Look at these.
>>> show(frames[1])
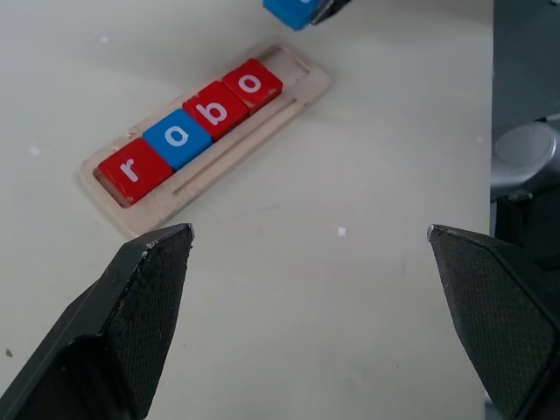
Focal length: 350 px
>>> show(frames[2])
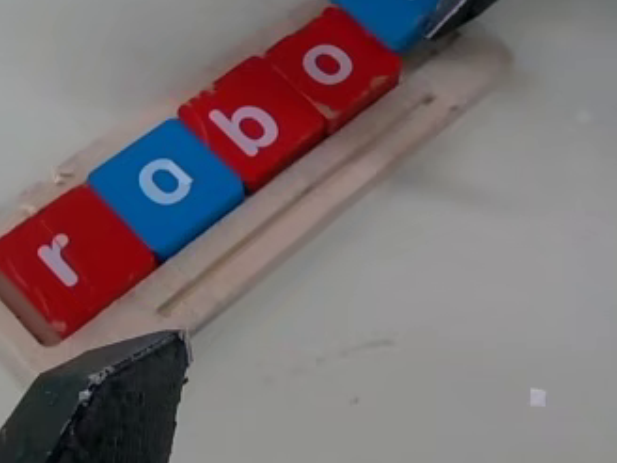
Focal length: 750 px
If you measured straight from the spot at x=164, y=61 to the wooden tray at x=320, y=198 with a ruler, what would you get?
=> The direct distance between the spot at x=164, y=61 and the wooden tray at x=320, y=198 works out to 63 millimeters.
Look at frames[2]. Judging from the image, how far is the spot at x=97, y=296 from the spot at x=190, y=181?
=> Measured in 3D, the distance from the spot at x=97, y=296 to the spot at x=190, y=181 is 39 millimeters.
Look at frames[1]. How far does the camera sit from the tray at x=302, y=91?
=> Measured from the camera, the tray at x=302, y=91 is 234 millimeters away.
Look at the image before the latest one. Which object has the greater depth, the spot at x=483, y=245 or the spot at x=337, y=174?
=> Looking at the spot at x=483, y=245 and the spot at x=337, y=174, the one further back is the spot at x=337, y=174.
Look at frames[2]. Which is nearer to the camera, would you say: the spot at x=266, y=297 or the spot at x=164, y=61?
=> The nearer to the camera, of the spot at x=266, y=297 and the spot at x=164, y=61, is the spot at x=266, y=297.
